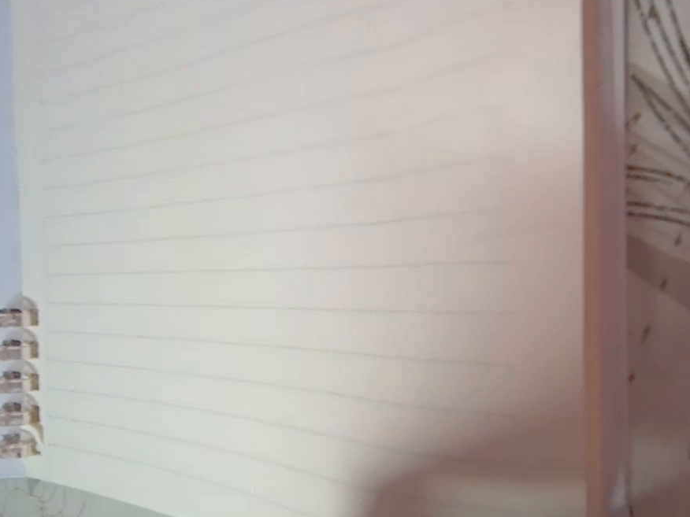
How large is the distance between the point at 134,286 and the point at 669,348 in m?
0.134

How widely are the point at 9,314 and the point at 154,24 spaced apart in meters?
0.108

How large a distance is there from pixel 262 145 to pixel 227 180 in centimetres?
1.3

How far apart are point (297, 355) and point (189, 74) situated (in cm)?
6.8

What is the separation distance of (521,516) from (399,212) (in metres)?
0.061

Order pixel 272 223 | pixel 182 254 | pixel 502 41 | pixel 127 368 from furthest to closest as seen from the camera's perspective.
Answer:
pixel 127 368 > pixel 182 254 > pixel 272 223 > pixel 502 41

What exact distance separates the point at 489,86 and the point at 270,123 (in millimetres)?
48

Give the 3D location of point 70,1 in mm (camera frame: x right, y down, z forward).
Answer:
(-74, -66, 169)

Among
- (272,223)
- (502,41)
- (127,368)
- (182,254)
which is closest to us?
(502,41)

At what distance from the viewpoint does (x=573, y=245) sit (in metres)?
0.092

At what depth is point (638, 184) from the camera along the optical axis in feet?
0.285

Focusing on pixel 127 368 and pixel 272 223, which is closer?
pixel 272 223

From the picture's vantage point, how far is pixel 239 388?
13.4cm

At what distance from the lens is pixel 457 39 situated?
97 mm

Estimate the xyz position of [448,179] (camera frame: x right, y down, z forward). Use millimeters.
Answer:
(20, -14, 98)

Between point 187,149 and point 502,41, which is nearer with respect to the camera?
point 502,41

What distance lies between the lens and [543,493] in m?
0.095

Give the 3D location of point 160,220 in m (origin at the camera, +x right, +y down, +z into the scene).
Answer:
(-0.045, -0.008, 0.147)

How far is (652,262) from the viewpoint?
8.5 cm

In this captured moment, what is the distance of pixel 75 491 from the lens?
0.186 m

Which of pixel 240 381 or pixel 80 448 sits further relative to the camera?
pixel 80 448

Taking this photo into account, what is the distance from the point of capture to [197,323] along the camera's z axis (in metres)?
0.140

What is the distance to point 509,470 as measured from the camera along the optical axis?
0.325 ft
